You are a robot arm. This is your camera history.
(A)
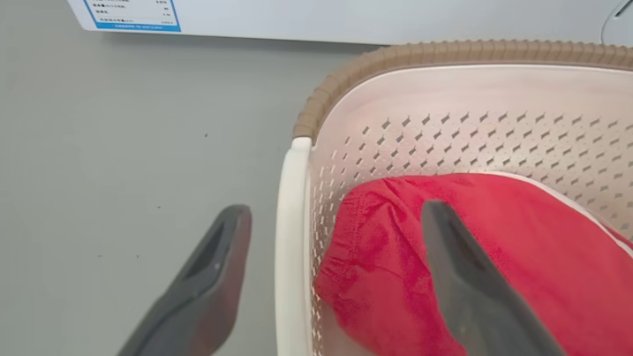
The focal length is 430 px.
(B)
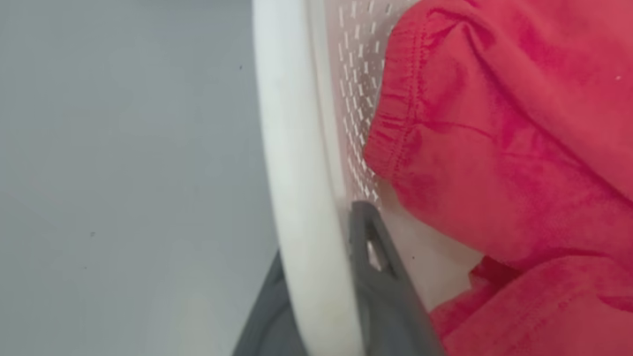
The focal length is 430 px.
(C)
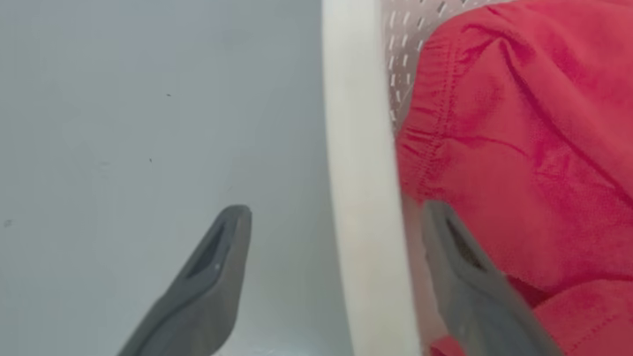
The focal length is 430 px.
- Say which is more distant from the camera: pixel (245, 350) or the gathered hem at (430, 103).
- pixel (245, 350)
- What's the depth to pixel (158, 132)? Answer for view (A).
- roughly 37.5 cm
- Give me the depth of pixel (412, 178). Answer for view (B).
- roughly 15.4 cm
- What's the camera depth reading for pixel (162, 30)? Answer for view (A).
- roughly 40.2 cm
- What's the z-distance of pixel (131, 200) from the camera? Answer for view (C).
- roughly 25.8 cm
